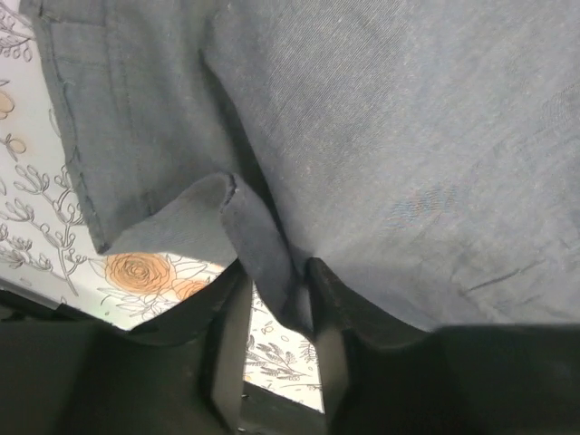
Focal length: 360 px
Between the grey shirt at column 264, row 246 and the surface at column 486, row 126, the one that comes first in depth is the grey shirt at column 264, row 246.
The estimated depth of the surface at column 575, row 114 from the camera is 0.165 meters.
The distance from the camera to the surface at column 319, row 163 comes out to 0.155 meters.
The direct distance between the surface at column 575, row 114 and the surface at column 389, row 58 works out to 0.100 meters.
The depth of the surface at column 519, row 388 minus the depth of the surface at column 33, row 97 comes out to -0.118 meters.
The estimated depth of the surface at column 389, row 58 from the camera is 0.138 meters.
